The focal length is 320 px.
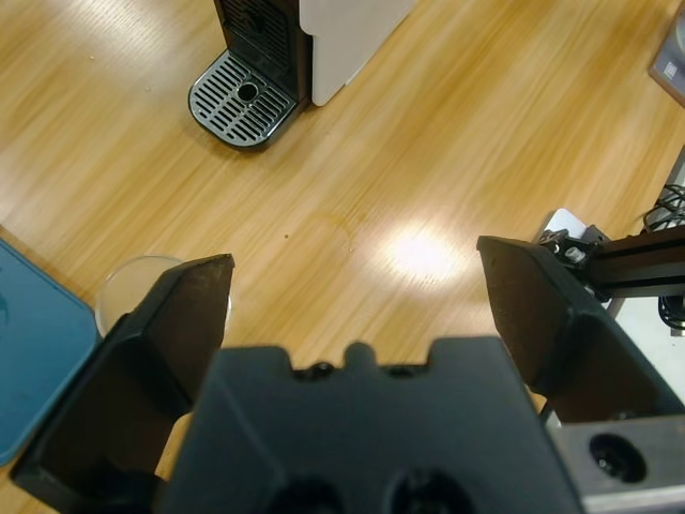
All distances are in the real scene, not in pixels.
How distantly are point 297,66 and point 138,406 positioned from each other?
0.275 meters

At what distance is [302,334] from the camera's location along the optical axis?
310 millimetres

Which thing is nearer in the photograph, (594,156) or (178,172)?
(178,172)

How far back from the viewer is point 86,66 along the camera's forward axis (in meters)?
0.301

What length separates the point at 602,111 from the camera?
385 millimetres

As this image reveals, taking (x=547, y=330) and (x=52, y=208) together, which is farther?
(x=52, y=208)

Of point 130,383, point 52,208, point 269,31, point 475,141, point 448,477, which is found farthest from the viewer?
point 475,141

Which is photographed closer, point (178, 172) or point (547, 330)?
point (547, 330)

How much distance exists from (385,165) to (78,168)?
29.6 centimetres

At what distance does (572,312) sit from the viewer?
2.89 inches

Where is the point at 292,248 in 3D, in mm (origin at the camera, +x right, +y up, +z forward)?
(-57, 29, 316)

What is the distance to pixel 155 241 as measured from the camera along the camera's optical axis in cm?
29.8

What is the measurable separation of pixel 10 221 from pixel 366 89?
0.367 meters

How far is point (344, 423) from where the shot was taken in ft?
0.153

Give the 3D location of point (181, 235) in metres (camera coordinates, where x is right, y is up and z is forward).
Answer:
(-0.160, 0.040, 0.302)

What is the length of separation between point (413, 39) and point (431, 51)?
0.082 feet

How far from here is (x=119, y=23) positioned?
310 millimetres

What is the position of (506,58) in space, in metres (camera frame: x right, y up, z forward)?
(0.185, 0.259, 0.372)

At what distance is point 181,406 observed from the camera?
0.284 feet

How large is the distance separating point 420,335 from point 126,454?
284 mm

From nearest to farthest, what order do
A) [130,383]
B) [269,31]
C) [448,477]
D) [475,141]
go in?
[448,477] < [130,383] < [269,31] < [475,141]

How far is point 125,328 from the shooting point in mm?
74

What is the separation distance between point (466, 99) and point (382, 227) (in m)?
0.181
